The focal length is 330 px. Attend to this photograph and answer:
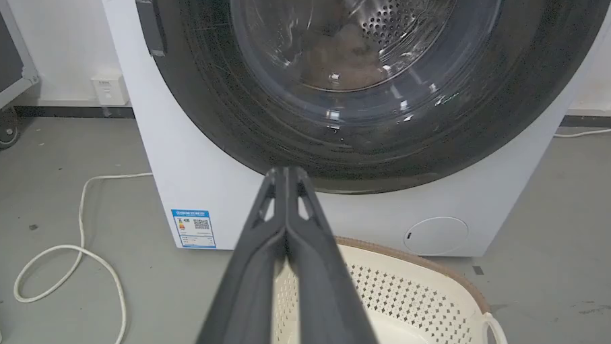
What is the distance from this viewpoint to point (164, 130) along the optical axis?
0.48m

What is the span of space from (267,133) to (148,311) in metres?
0.41

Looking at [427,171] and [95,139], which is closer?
[427,171]

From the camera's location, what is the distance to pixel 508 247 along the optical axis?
733mm

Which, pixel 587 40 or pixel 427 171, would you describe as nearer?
pixel 587 40

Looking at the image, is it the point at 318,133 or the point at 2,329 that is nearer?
the point at 318,133

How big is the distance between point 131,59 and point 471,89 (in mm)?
427

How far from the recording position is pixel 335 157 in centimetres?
46.4

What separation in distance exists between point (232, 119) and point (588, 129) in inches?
48.14

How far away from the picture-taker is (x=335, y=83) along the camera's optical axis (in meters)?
0.47

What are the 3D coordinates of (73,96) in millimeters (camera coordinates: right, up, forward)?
(-796, 257, 1071)

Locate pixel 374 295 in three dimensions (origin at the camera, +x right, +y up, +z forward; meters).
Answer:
(0.118, -0.213, 0.582)

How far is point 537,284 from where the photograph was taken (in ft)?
2.18

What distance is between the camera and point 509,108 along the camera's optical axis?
39.3cm

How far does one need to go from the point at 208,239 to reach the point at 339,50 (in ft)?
1.41

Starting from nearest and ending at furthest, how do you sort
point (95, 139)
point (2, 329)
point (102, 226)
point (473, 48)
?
1. point (473, 48)
2. point (2, 329)
3. point (102, 226)
4. point (95, 139)

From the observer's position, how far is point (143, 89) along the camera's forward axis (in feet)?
1.42

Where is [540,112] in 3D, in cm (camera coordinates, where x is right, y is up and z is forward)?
(28.0, 7.1, 39.5)

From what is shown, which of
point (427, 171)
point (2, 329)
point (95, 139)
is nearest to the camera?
point (427, 171)

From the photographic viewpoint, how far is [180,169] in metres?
0.53

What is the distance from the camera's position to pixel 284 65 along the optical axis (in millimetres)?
449

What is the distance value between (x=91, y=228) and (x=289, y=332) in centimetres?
51.8

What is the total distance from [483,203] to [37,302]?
83.3cm
